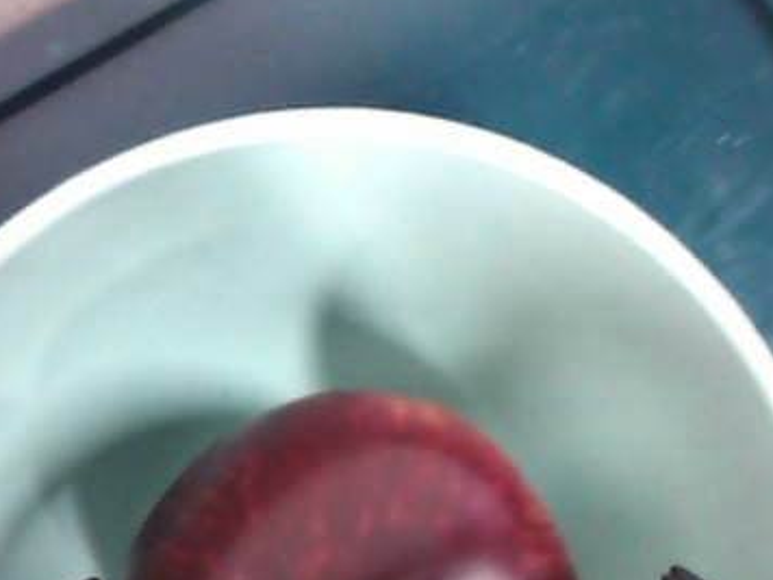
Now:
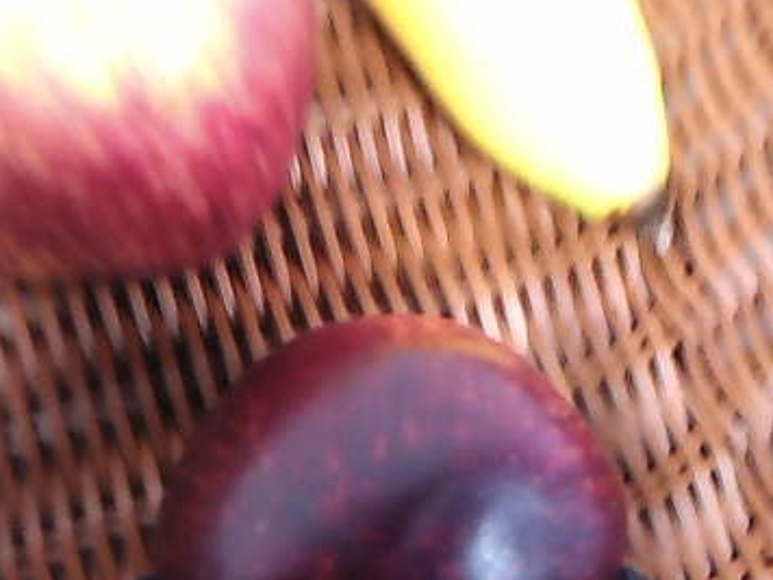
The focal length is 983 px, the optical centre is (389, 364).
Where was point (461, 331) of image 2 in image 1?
moved
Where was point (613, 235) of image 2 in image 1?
out of view
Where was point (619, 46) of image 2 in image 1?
out of view
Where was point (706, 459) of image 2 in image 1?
out of view
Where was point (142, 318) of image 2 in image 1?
out of view
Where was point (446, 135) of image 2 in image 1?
out of view
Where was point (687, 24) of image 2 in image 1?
out of view
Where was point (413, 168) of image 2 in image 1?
out of view
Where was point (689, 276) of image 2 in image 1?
out of view
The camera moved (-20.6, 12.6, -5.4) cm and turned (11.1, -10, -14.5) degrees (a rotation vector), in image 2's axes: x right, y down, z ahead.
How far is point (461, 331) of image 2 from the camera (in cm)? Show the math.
In image 1: it moved, so can't triangulate
Depth ≈ 12.1 cm
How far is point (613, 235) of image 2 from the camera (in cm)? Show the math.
In image 1: out of view, so can't triangulate
Depth ≈ 18.9 cm
